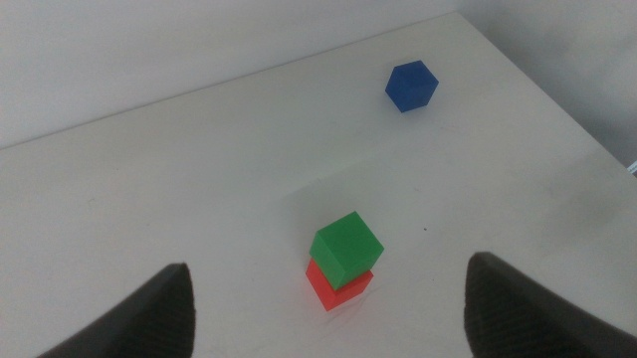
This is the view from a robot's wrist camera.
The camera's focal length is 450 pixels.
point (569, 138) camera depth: 720 mm.
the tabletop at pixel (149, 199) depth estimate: 573 mm.
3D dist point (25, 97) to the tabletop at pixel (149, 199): 180 mm.
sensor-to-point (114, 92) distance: 582 mm.
